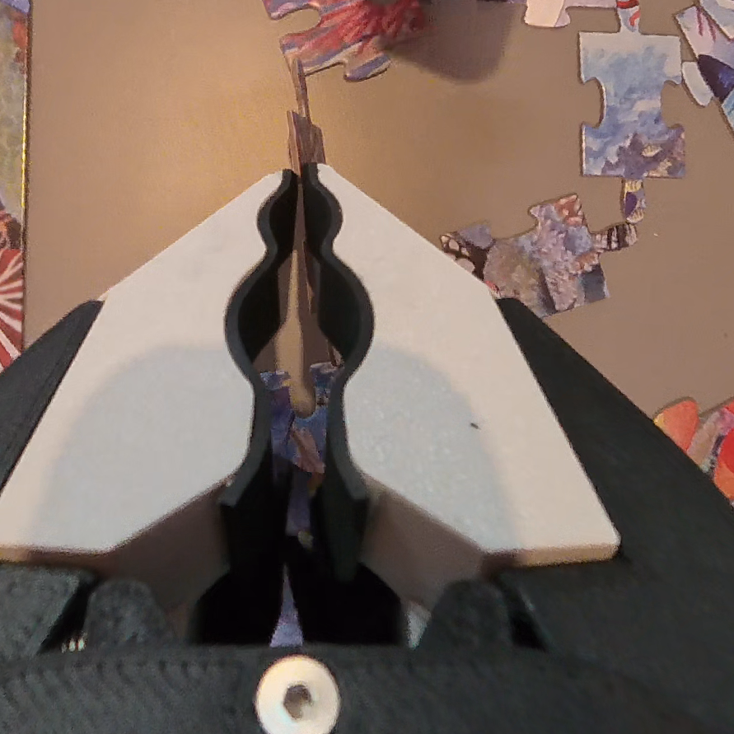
Between the surface at 184,437 and the surface at 597,115, the distance is 18.9 centimetres.
The z-distance from the camera to the surface at 362,413 is 8.0 centimetres.
From the lens, the surface at 184,437 is about 7.6 centimetres away.
The straight-line distance between the surface at 616,583 and the surface at 217,384 is 4.6 centimetres.
From the lens, the surface at 24,249 is about 18.5 centimetres away.
The extra depth of the surface at 597,115 over the surface at 616,583 is 14.4 centimetres.
The surface at 97,398 sits 7.9 centimetres from the camera.
